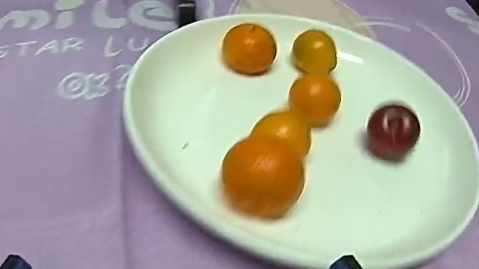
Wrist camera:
With the camera turning rightward, would whatever is at the centre of the current view leave the shot later or earlier than the white oval plate @ (394,215)?
earlier

Would the NumPy slice img[:, :img.shape[1] // 2] include the part of the white oval plate @ (394,215)?
no

